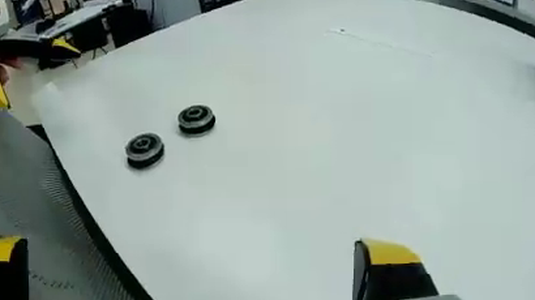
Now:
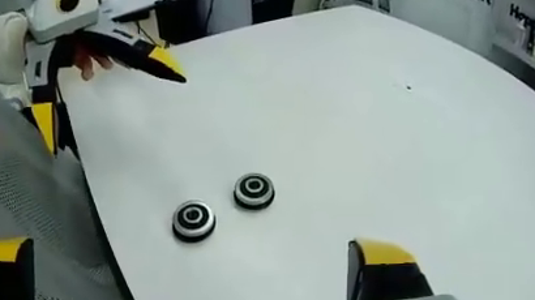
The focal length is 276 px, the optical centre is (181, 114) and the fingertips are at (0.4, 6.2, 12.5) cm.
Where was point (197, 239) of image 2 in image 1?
[148, 162]
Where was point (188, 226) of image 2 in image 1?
[139, 151]
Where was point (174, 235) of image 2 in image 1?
[126, 162]
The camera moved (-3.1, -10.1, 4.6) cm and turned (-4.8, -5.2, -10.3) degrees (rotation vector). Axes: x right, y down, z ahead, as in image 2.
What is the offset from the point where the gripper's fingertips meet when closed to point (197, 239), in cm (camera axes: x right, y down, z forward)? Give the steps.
In image 1: (148, 162)
Lens distortion: too large to triangulate
Depth ≈ 25.2 cm
Right of the camera ≈ 1.6 cm
Down from the camera ≈ 12.3 cm
Offset = (right, down, depth) − fingertips = (1.6, 12.3, 25.2) − (0.4, 6.2, 12.5) = (1.2, 6.1, 12.7) cm
Between the fingers? no
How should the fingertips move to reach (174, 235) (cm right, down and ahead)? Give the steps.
In image 1: (126, 162)
Lens distortion: small
With the camera's turn undone = (126, 162) rotated by (4.8, 5.2, 10.3) degrees = (147, 130)
Disparity in y = 130 − 235 = -105 px
Pixels from centre = 130 − 114 = 16 px
Depth = (focal length × move down − pixels from centre × move ahead) / disparity = (276 × (-10.1) − 16 × 4.6) / (-105) = (-2787.6 − 73.6) / (-105) = -2861.2 / (-105) = 27.2 cm
Right of the camera ≈ -0.8 cm
Down from the camera ≈ 12.8 cm
Offset = (right, down, depth) − fingertips = (-0.8, 12.8, 27.2) − (0.4, 6.2, 12.5) = (-1.2, 6.6, 14.7) cm
Between the fingers? no
